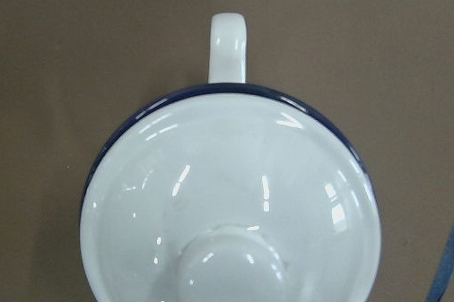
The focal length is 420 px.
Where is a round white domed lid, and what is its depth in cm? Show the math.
Position in the image: (231, 211)
Endpoints: (82, 210), (377, 210)
Apparent span = 377 - 82 = 295 px
Real span: about 9.5 cm
Depth = focal length * real span / apparent span = 420 * 9.5 / 295 = 13.5 cm
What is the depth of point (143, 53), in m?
0.24
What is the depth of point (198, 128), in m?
0.13
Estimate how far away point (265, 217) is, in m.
0.13
